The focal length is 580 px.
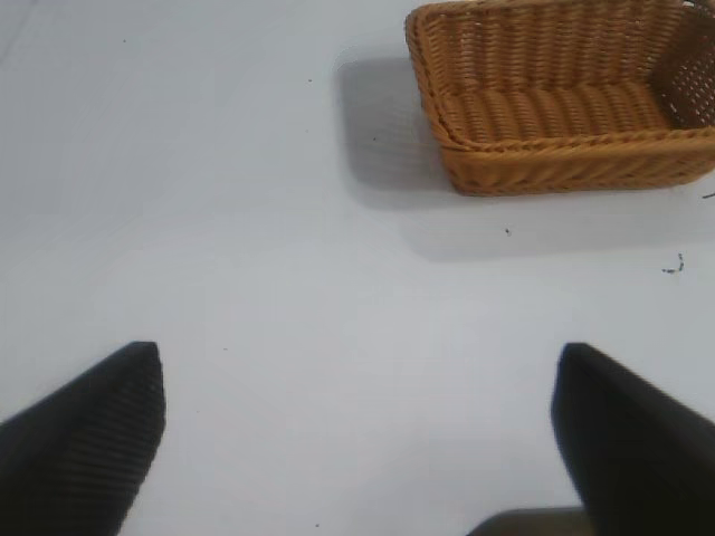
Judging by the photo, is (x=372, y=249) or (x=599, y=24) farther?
(x=599, y=24)

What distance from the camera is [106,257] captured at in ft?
1.468

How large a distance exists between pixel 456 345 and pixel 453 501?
102mm

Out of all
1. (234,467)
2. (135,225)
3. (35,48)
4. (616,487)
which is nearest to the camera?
(616,487)

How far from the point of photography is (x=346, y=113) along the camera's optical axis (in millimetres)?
551

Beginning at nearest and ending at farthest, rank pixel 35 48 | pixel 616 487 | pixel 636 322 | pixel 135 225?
pixel 616 487 → pixel 636 322 → pixel 135 225 → pixel 35 48

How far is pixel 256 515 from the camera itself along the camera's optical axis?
0.331m

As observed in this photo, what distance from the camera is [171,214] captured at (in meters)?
0.472

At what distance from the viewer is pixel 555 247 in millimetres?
448

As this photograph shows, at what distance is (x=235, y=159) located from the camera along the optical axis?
0.510 m

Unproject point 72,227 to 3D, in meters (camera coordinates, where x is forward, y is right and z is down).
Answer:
(0.466, -0.235, -0.021)

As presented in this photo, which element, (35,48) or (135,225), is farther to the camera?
(35,48)

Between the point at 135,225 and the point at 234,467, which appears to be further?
the point at 135,225

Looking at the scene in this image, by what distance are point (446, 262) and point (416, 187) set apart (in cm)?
8.2

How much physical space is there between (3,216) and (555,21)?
499mm

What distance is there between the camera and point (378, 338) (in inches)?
15.77

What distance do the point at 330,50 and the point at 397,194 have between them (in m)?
0.214

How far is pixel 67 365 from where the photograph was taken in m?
0.393

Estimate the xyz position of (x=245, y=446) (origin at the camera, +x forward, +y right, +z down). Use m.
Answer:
(0.356, -0.073, 0.119)

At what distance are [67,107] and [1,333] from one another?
0.796 feet

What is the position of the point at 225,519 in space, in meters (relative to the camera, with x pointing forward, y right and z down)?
(0.330, -0.079, 0.151)

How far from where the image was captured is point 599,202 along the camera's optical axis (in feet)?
1.561

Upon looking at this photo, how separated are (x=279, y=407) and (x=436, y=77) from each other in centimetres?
30.2
